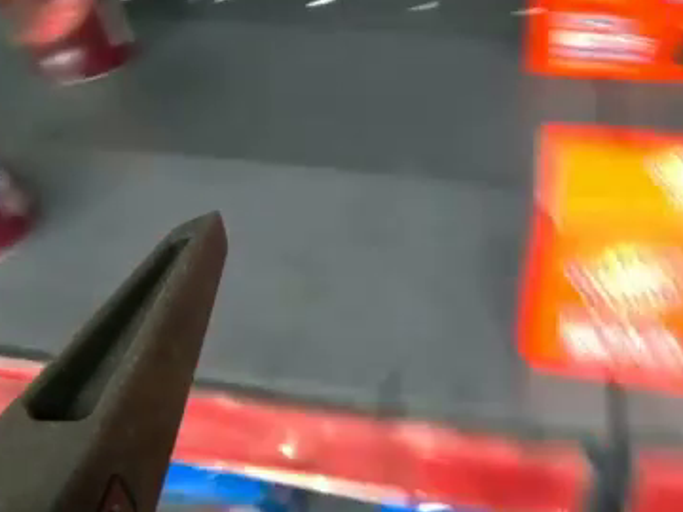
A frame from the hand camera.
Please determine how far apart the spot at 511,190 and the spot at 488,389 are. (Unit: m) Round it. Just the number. 0.12
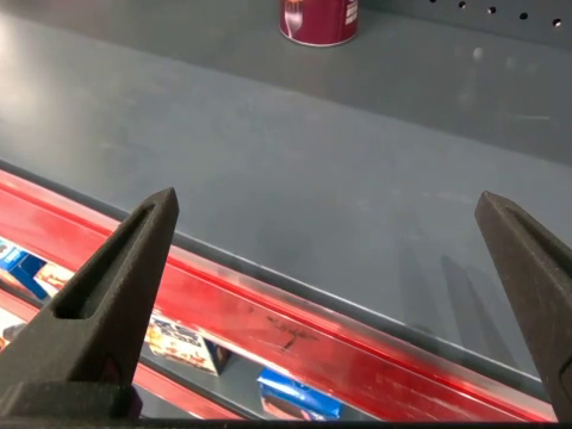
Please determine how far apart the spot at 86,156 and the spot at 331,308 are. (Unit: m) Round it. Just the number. 0.18
